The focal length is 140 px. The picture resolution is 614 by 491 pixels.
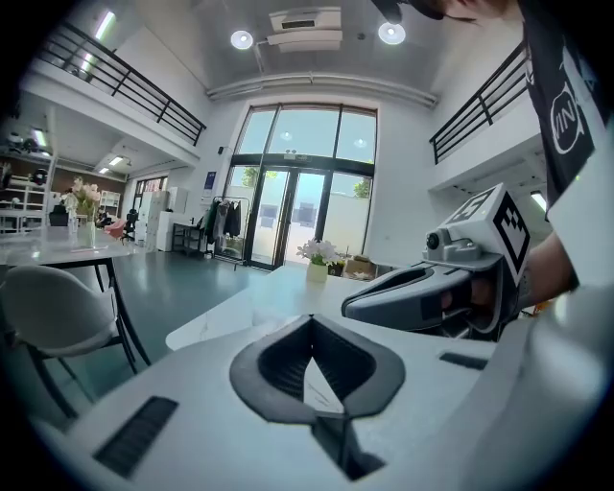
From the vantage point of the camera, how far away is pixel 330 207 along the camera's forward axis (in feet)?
10.151

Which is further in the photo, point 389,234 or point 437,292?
point 389,234

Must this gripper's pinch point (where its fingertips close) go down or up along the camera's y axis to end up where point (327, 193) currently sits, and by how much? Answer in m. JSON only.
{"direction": "up", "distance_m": 1.178}

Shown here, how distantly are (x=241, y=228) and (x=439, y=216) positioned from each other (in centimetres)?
447.1

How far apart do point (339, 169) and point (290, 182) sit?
114.9 centimetres

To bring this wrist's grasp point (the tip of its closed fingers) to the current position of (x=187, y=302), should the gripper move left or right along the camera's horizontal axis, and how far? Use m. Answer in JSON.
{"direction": "left", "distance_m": 1.467}

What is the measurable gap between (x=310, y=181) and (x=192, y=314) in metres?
3.166

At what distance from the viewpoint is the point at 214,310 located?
287mm

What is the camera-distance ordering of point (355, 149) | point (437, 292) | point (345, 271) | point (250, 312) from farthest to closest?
point (355, 149), point (345, 271), point (250, 312), point (437, 292)

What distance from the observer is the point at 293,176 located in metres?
3.175

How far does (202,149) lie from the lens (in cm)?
313.8

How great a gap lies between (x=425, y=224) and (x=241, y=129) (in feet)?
17.069

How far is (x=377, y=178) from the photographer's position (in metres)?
2.679

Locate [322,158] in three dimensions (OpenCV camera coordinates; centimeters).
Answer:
(31.5, -195.6, 302.6)

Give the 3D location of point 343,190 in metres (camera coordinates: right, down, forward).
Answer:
(0.772, -1.195, 3.055)

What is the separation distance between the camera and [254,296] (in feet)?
1.331

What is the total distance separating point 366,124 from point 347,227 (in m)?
2.735

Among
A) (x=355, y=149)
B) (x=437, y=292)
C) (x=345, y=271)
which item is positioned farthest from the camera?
(x=355, y=149)

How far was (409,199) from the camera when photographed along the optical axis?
2586 millimetres

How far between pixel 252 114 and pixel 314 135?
213.3 cm

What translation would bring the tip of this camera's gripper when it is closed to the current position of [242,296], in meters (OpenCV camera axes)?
(-0.202, 0.100, 0.279)

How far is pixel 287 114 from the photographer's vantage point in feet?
10.319

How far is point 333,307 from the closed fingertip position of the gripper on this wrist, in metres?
0.360

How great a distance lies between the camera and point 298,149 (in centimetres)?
311.6

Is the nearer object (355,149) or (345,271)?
(345,271)

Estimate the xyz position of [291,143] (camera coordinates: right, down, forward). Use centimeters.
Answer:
(-43.7, -248.6, 314.0)

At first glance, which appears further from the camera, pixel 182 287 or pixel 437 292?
pixel 182 287
